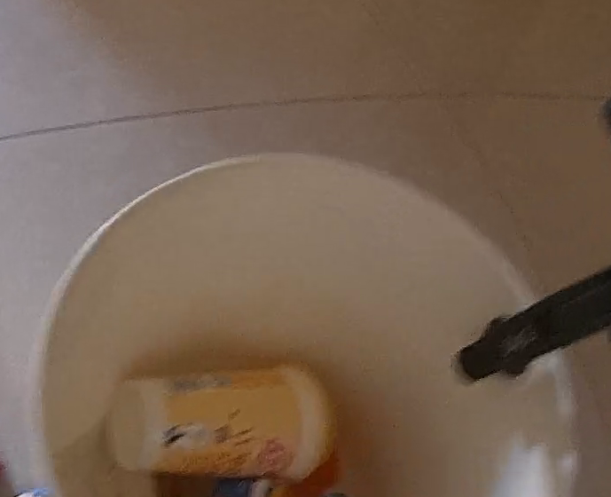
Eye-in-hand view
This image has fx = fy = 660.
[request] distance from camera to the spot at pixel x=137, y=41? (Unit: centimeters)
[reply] 74.5 centimeters.
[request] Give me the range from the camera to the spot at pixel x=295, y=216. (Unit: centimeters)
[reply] 36.7 centimeters.
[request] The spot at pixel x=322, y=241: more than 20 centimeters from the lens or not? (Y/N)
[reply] Y.
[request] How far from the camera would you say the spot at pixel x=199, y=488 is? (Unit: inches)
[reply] 16.3 inches.
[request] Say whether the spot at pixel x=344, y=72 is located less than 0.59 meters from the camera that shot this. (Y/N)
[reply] N.
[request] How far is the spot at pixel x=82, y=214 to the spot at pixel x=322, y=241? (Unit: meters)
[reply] 0.300 meters.
